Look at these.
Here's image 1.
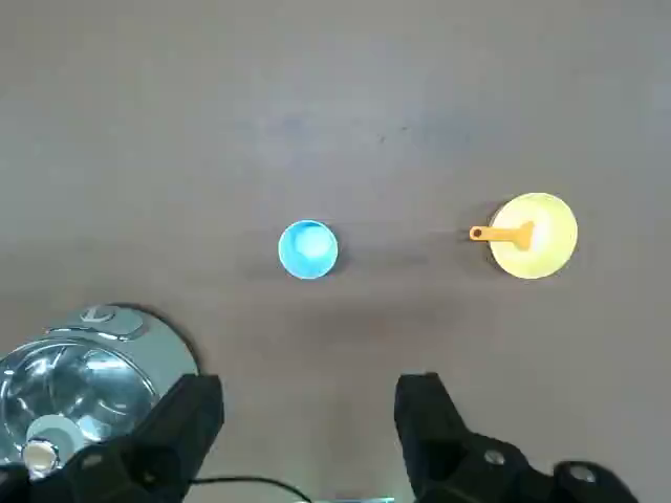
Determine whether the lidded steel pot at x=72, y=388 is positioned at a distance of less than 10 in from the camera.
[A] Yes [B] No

B

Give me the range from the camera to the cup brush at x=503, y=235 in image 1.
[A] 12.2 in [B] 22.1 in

B

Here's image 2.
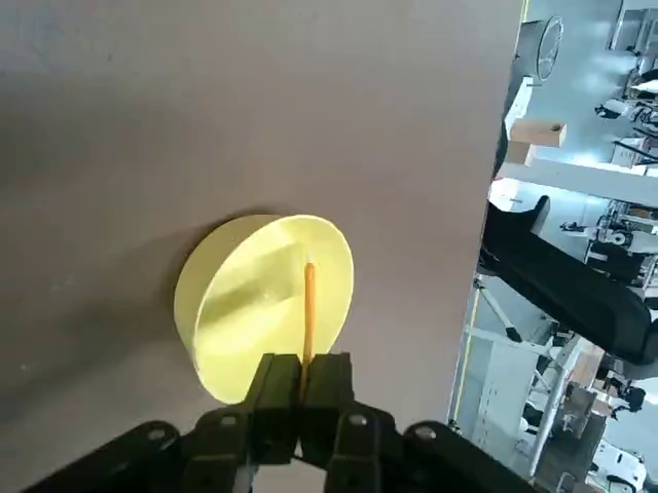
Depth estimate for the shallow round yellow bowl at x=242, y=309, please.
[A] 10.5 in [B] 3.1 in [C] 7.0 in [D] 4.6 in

A

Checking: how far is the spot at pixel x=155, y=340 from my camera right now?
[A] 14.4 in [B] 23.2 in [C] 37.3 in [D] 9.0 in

D

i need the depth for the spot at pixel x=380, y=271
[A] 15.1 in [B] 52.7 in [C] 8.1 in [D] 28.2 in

A

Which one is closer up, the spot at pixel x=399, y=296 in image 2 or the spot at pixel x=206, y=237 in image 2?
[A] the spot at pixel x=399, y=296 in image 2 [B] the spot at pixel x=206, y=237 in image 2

B

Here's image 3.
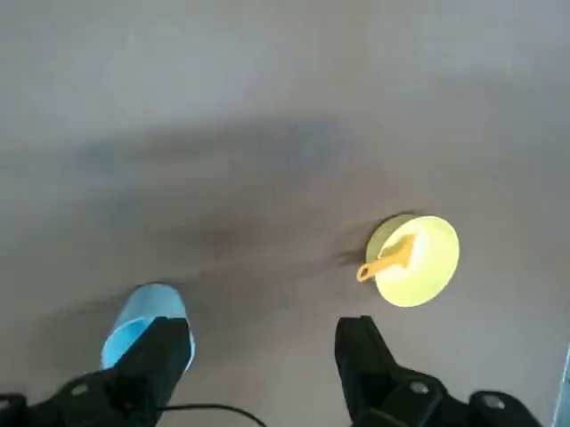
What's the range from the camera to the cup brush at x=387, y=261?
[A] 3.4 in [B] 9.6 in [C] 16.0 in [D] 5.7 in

C

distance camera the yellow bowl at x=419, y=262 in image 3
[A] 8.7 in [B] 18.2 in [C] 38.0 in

B

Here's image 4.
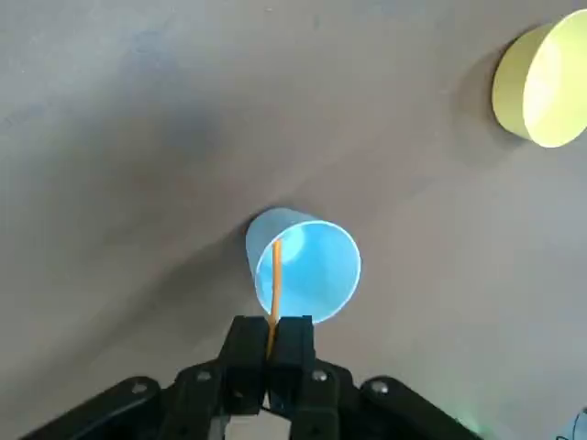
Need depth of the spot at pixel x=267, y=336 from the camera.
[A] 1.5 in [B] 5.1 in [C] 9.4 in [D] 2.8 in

B

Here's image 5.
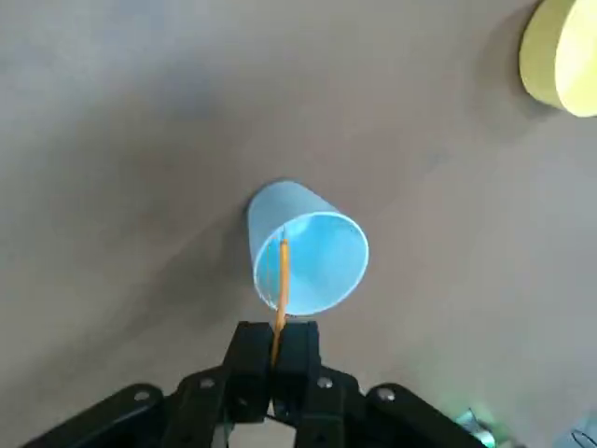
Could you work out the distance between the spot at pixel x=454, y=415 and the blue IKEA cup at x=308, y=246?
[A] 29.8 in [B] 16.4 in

B

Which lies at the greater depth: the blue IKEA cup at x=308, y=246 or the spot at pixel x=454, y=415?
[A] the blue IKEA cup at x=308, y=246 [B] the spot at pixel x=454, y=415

B

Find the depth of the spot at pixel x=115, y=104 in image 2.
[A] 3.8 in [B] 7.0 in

B

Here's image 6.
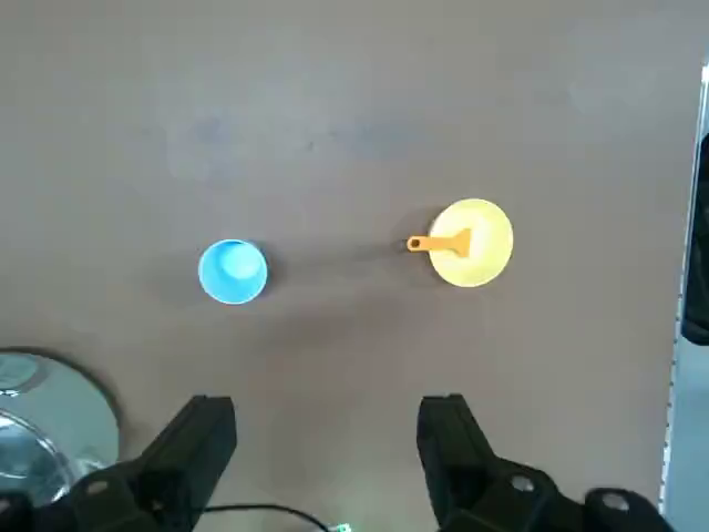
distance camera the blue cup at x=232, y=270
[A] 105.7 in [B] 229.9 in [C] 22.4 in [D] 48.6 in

C

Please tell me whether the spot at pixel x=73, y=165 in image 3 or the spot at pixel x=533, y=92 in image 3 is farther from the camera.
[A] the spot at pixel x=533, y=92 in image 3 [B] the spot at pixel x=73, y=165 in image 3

A

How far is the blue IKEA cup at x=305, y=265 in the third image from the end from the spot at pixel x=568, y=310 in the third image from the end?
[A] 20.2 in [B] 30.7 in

A

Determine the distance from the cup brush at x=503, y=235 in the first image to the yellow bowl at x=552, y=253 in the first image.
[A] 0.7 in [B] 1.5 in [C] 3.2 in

C

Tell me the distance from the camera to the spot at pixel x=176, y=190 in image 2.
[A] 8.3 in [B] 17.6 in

A

